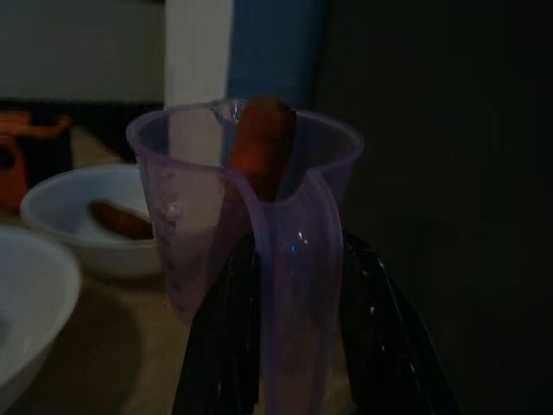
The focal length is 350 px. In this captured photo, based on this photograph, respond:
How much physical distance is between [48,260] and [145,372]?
97 millimetres

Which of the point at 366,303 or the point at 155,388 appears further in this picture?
the point at 155,388

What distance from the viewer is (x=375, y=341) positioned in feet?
0.221

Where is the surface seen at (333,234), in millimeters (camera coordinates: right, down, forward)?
(14, 7, 91)

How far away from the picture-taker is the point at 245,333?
66mm

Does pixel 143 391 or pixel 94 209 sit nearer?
pixel 143 391

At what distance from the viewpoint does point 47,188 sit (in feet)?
1.111

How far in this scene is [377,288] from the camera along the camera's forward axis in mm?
76

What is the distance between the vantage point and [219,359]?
6.2 centimetres

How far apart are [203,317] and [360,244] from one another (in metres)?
0.041

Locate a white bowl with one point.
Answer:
[69, 214]

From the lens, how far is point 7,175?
1.183ft

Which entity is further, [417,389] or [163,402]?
[163,402]

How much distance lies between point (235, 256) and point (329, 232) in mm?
25

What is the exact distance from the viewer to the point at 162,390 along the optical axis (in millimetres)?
223

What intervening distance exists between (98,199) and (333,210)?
33.5 centimetres

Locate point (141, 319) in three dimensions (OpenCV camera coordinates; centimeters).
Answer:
(-10.6, 8.6, 26.8)

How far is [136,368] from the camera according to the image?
0.233 meters
